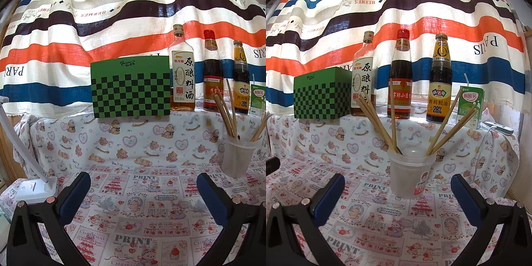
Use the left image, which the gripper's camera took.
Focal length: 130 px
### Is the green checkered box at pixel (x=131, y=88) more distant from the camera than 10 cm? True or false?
True.

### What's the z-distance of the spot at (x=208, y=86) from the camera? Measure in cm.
Roughly 28.2 cm.

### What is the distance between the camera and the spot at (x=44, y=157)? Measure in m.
It's 0.346 m away.

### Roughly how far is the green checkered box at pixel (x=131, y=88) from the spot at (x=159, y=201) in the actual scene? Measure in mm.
roughly 232 mm

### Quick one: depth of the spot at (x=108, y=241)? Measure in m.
That's 0.129 m.

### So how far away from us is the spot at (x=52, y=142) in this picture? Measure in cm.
Estimated at 35.1 cm.

